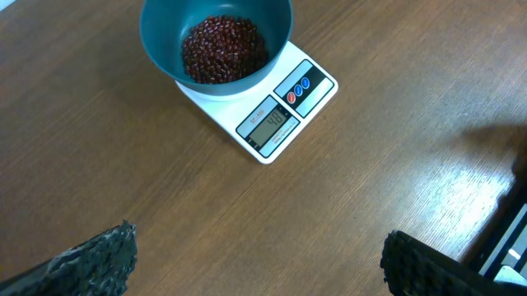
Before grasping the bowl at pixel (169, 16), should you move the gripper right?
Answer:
no
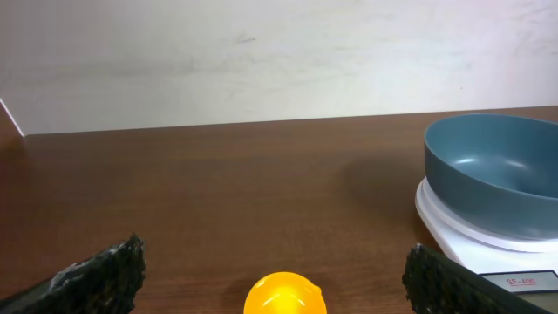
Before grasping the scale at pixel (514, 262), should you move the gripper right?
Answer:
yes
